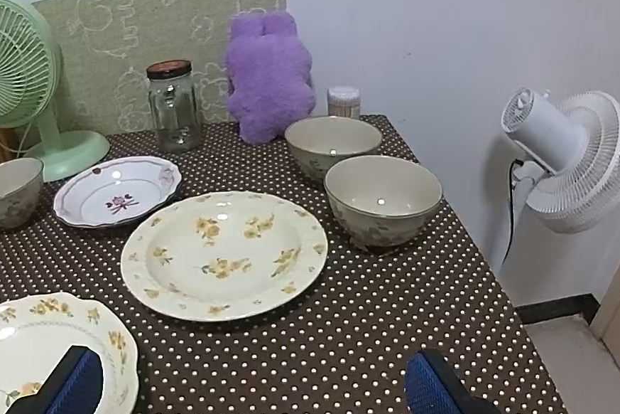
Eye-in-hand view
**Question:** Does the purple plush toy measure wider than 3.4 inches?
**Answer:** yes

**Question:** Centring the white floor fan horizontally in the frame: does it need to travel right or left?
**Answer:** left

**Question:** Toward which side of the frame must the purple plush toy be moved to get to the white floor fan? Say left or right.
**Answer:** right

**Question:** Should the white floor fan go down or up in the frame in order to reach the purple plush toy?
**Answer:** up

